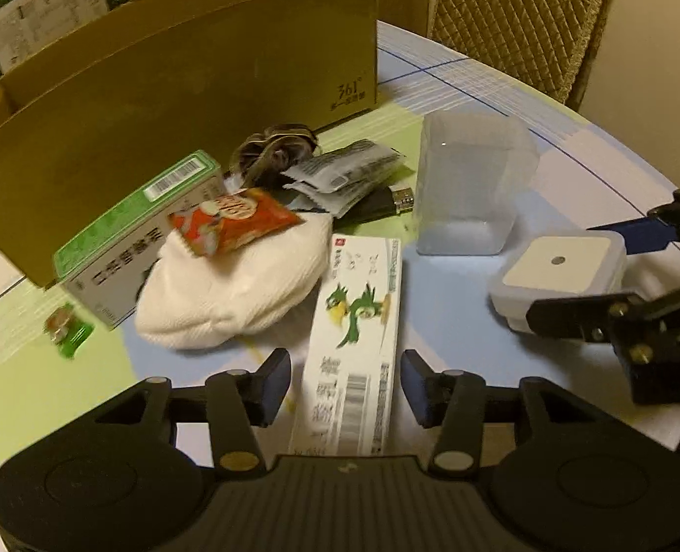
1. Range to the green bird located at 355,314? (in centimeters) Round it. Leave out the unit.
16
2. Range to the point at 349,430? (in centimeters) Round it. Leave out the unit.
14
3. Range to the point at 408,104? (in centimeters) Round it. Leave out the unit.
32
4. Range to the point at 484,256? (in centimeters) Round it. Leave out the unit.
22
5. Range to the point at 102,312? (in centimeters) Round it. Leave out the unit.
19
